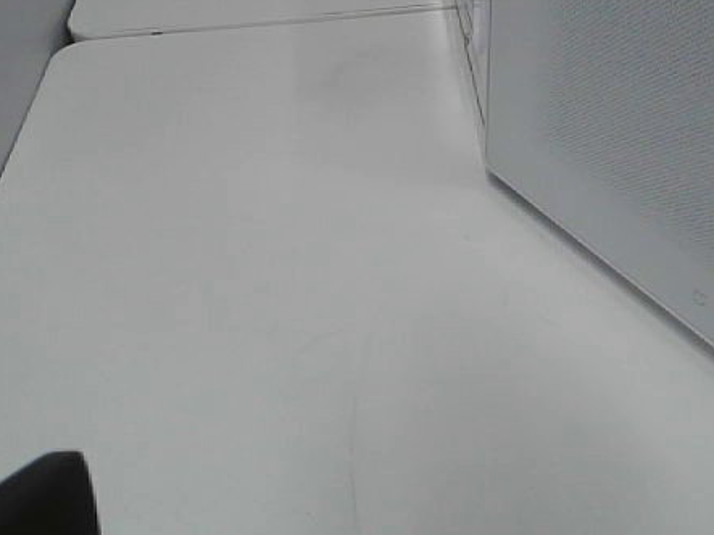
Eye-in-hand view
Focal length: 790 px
The microwave at x=700, y=97 lies ahead of the gripper tips, along the gripper axis, by 26.0 cm.
In the gripper's camera frame, the direction toward the microwave at x=700, y=97 is up.
The lateral shift required before the jaws line up with the microwave at x=700, y=97 is 13.6 cm to the right.
